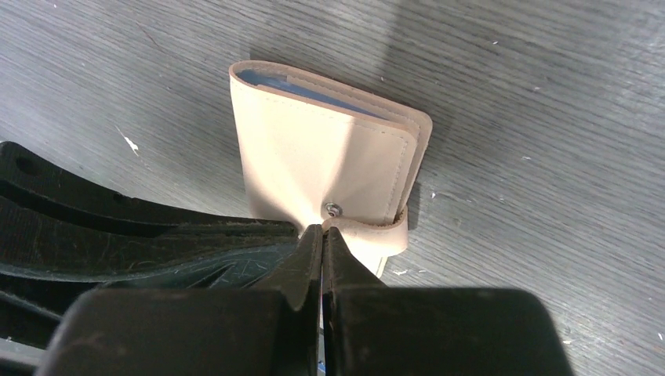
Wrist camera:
I'm curious how wide the card holder is. No need to be exact.
7 centimeters.

